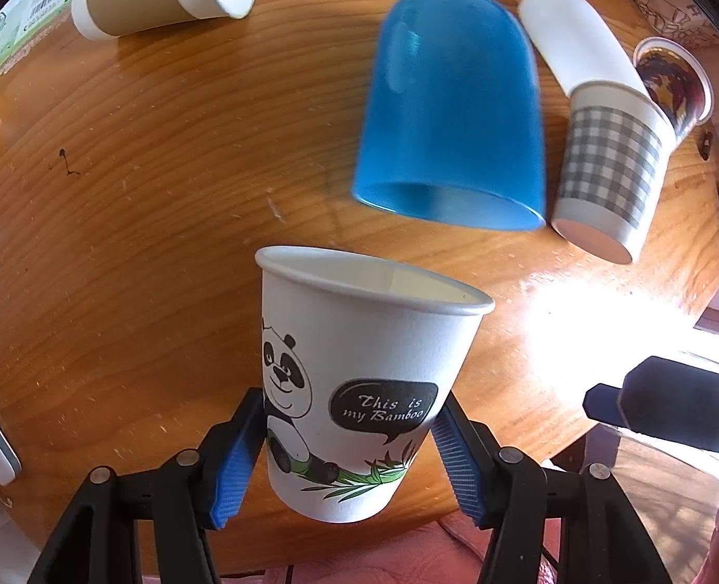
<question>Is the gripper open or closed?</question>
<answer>The gripper is partly open, with its jaws on either side of an object.</answer>
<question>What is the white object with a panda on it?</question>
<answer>a paper cup</answer>
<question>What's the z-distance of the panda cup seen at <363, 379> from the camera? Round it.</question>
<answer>8 cm</answer>
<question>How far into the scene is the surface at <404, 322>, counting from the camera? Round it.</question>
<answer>7 cm</answer>
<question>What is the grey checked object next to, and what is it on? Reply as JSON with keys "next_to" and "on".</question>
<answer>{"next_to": "blue cup", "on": "wooden table"}</answer>
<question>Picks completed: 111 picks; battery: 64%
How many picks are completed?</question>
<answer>111 picks</answer>
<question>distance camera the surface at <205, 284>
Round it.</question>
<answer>14 cm</answer>
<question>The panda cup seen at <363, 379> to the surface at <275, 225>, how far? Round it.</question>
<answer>9 cm</answer>
